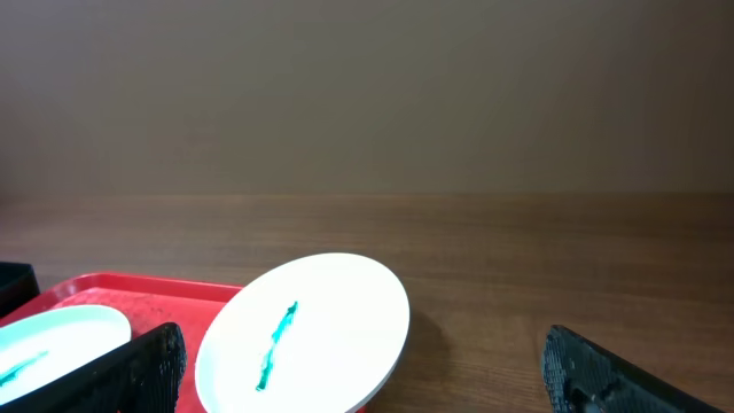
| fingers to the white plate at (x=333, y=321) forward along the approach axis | 19 cm |
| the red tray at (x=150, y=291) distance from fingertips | 43 cm |
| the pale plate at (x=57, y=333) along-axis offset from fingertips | 21 cm |
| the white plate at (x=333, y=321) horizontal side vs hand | left |
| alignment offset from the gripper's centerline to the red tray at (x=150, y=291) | left by 25 cm; down by 20 cm |
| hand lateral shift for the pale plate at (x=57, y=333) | left by 31 cm |
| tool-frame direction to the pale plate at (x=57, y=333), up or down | down |
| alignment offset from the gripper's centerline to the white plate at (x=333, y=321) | left by 3 cm; down by 17 cm |
